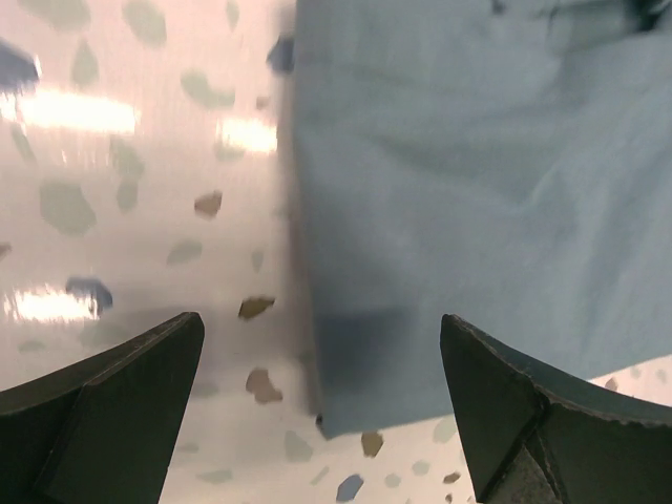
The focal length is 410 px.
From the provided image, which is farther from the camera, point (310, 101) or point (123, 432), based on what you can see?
point (310, 101)

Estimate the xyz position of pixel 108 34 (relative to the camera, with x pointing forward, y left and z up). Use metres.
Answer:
(0.134, 0.078, 0.073)

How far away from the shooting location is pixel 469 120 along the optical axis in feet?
0.61

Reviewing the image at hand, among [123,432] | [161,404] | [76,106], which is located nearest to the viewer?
[123,432]

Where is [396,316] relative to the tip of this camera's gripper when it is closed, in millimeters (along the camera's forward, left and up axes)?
(32, -32, -2)

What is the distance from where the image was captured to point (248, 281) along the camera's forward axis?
0.16m

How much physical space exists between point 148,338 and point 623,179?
0.813ft

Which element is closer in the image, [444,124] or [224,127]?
[224,127]

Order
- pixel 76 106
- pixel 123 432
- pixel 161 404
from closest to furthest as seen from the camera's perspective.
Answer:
pixel 123 432
pixel 161 404
pixel 76 106

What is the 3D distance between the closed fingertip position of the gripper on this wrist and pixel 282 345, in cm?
3.3

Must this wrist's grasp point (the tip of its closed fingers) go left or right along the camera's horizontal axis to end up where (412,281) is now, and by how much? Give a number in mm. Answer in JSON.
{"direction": "right", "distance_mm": 39}

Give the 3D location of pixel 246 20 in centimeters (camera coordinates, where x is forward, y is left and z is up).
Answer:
(14.8, 3.5, 8.6)

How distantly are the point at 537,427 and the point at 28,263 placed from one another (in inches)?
6.23

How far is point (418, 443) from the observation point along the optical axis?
0.678 ft

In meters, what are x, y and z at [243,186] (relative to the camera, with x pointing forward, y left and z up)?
(0.157, 0.038, 0.026)

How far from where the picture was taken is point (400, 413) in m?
0.19

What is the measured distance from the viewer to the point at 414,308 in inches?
7.23

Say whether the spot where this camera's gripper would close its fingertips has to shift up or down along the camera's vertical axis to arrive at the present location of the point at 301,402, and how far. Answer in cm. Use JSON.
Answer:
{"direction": "down", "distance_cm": 4.1}

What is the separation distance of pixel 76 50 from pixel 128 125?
27mm

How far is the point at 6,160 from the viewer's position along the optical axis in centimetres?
13.1

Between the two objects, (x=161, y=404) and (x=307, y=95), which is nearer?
(x=161, y=404)

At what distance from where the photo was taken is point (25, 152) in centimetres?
13.2

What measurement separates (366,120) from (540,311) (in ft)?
0.45

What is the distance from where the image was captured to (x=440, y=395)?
7.59 inches

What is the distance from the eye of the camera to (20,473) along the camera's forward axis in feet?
0.21

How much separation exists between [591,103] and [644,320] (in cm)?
13.7

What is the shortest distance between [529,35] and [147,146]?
176 mm
